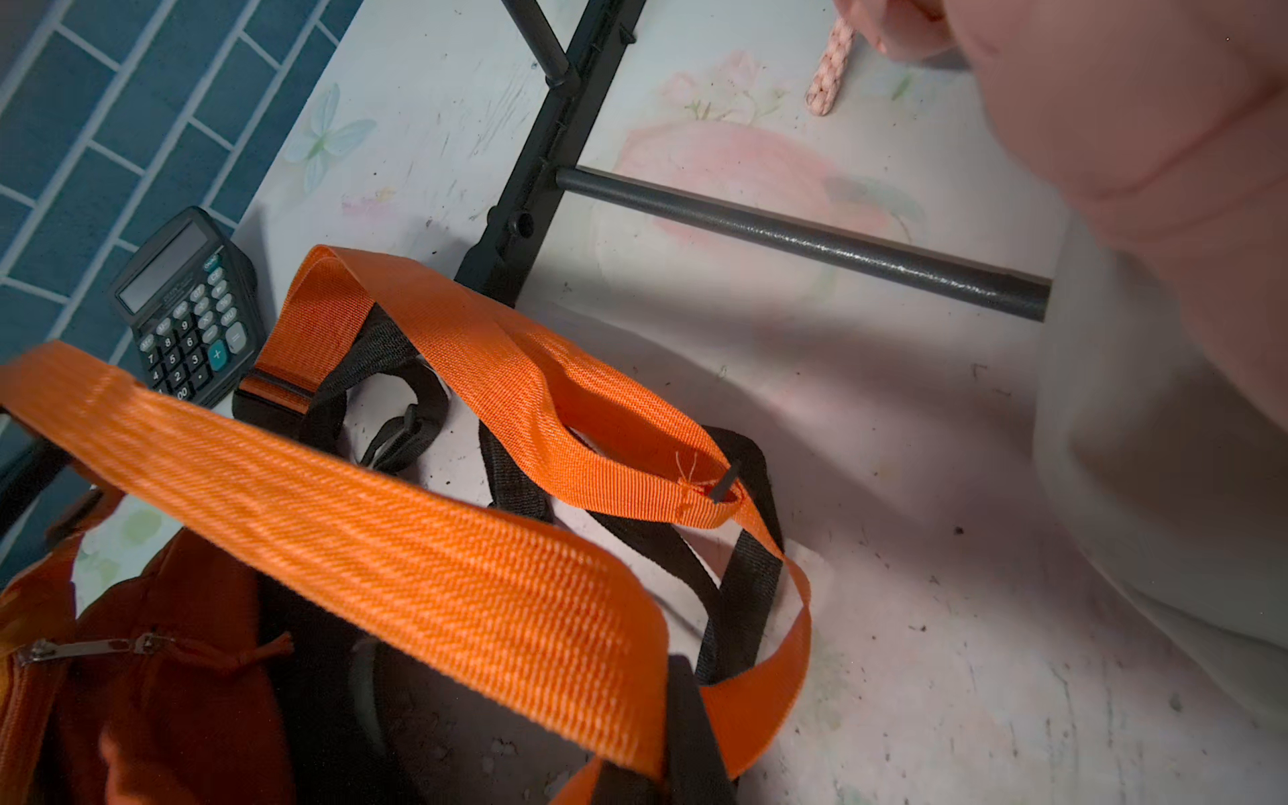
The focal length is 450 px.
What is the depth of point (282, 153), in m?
0.435
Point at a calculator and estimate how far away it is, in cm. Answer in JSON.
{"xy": [185, 283], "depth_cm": 37.8}
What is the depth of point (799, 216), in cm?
23.5
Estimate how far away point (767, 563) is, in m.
0.191
